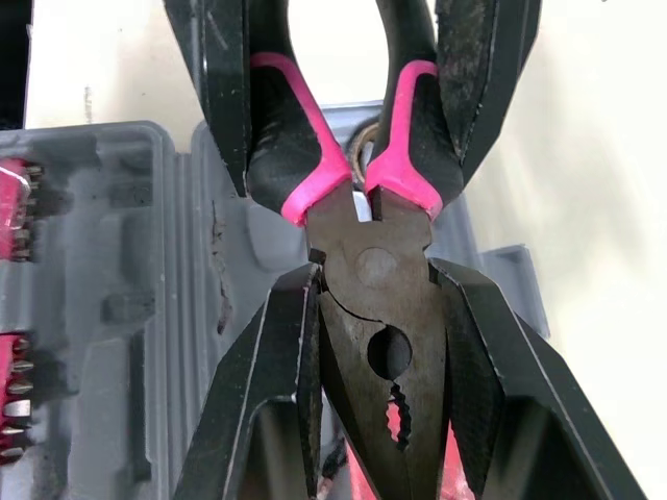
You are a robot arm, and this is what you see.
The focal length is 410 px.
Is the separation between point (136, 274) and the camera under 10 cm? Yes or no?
no
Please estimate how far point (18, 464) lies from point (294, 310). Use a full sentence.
The direct distance between point (18, 464) and point (294, 310) works out to 155 mm.
